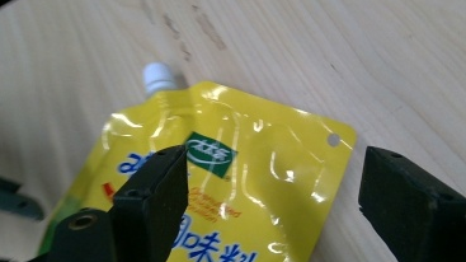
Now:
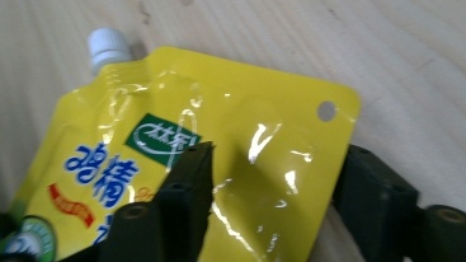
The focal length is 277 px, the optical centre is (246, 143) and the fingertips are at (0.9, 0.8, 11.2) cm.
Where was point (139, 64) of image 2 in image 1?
[184, 92]
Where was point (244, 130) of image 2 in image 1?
[271, 149]
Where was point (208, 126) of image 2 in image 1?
[243, 144]
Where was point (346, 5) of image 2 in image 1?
[342, 63]
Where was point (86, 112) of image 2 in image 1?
[138, 126]
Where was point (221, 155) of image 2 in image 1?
[254, 166]
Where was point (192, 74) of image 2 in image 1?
[229, 104]
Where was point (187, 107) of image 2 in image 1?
[226, 129]
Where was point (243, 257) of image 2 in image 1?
[271, 237]
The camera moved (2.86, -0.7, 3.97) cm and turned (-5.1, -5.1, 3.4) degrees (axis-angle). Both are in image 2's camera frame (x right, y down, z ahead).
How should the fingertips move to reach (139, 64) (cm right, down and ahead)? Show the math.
In image 1: (184, 92)
Lens distortion: small
Without the rotation = (184, 92) rotated by (5.1, 5.1, -3.4) degrees = (205, 70)
Disparity in x = 205 - 139 = 66 px
Pixels from centre = 205 - 246 = -41 px
Depth = (focal length * move right - pixels from centre * move ahead) / disparity = (277 * 2.86 - (-41) * 3.97) / 66 = (792.22 - (-162.77)) / 66 = 954.99 / 66 = 14.5 cm
Right of the camera = (x - centre x) * depth / focal length = (139 - 246) * 14.5 / 277 = -5.6 cm
Down from the camera = (y - centre y) * depth / focal length = (64 - 143) * 14.5 / 277 = -4.1 cm
Offset = (right, down, depth) - fingertips = (-5.6, -4.1, 14.5) - (0.9, 0.8, 11.2) = (-6.5, -4.9, 3.3) cm
Between the fingers? no
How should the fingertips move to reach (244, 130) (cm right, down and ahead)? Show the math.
In image 1: (271, 149)
Lens distortion: small
Without the rotation = (271, 149) rotated by (5.1, 5.1, -3.4) degrees = (296, 122)
Disparity in x = 296 - 244 = 52 px
Pixels from centre = 296 - 246 = 50 px
Depth = (focal length * move right - pixels from centre * move ahead) / disparity = (277 * 2.86 - 50 * 3.97) / 52 = (792.22 - 198.5) / 52 = 593.72 / 52 = 11.4 cm
Right of the camera = (x - centre x) * depth / focal length = (244 - 246) * 11.4 / 277 = -0.1 cm
Down from the camera = (y - centre y) * depth / focal length = (130 - 143) * 11.4 / 277 = -0.5 cm
Offset = (right, down, depth) - fingertips = (-0.1, -0.5, 11.4) - (0.9, 0.8, 11.2) = (-1.0, -1.3, 0.2) cm
Between the fingers? maybe
